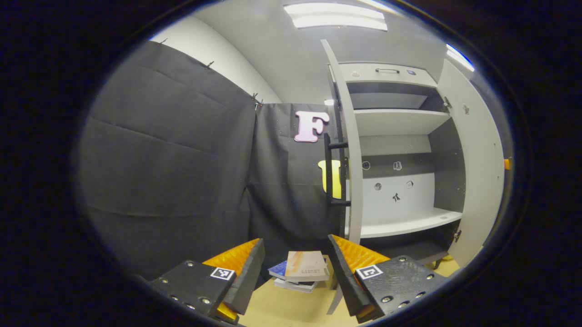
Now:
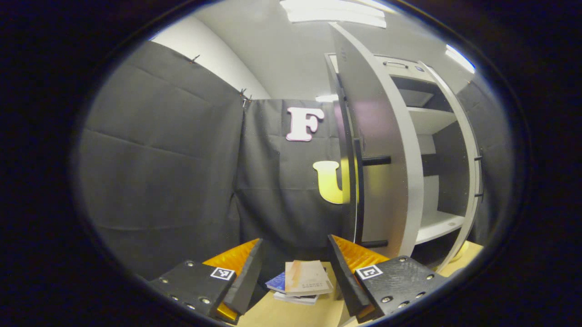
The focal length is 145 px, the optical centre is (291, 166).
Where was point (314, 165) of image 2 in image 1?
[319, 164]
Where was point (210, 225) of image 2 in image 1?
[223, 214]
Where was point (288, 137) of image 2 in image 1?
[296, 138]
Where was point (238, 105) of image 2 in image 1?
[250, 108]
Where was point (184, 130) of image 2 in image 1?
[203, 130]
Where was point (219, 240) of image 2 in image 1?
[229, 229]
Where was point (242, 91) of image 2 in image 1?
[253, 96]
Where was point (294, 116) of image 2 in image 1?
[301, 119]
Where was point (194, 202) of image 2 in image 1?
[210, 192]
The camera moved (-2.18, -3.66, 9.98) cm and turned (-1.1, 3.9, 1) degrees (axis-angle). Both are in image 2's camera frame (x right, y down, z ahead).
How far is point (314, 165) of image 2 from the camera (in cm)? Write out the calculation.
In image 1: (319, 164)
Lens distortion: small
With the camera's turn undone = (319, 164) rotated by (1.1, -3.9, -1) degrees = (309, 161)
Parallax in x = 309 - 314 = -5 px, too small to triangulate
Estimated depth: about 91.7 cm
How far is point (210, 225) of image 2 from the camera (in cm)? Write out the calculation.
In image 1: (223, 214)
Lens distortion: too large to triangulate
Estimated depth: about 62.4 cm
